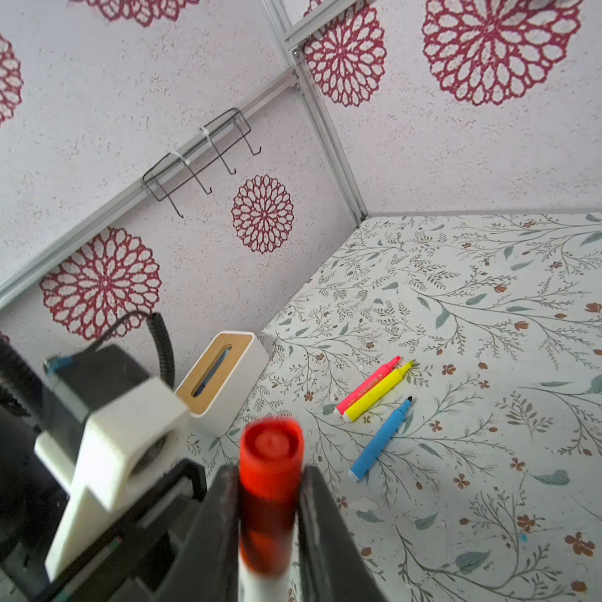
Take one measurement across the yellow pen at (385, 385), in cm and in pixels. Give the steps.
Real size ≈ 12.3 cm
Edge pixels: (344, 420), (413, 362)
Size in pixels = √((413 - 344)² + (420 - 362)²) = 90 px
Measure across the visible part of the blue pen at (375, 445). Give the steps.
Real size ≈ 11.9 cm
Edge pixels: (353, 477), (411, 397)
Size in pixels = √((411 - 353)² + (477 - 397)²) = 99 px
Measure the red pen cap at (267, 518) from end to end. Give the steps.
Real size ≈ 4.1 cm
Edge pixels: (264, 573), (273, 419)
Size in pixels = √((273 - 264)² + (573 - 419)²) = 154 px
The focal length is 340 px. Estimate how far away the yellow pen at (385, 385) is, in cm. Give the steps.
Distance from the camera = focal length × real size / size in pixels = 340 × 12.3 / 90 = 46.5 cm
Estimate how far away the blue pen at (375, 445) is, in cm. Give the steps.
Distance from the camera = focal length × real size / size in pixels = 340 × 11.9 / 99 = 40.9 cm
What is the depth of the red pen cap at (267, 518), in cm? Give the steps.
Distance from the camera = focal length × real size / size in pixels = 340 × 4.1 / 154 = 9.1 cm
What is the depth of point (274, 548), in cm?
8.8
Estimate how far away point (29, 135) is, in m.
0.547
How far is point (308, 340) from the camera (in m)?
0.639
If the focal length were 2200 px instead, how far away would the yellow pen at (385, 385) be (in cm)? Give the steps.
Distance from the camera = focal length × real size / size in pixels = 2200 × 12.3 / 90 = 300.7 cm
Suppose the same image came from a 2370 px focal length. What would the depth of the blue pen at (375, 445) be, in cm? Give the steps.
Distance from the camera = focal length × real size / size in pixels = 2370 × 11.9 / 99 = 284.9 cm
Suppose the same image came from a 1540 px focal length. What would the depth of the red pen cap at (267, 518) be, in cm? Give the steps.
Distance from the camera = focal length × real size / size in pixels = 1540 × 4.1 / 154 = 41.0 cm
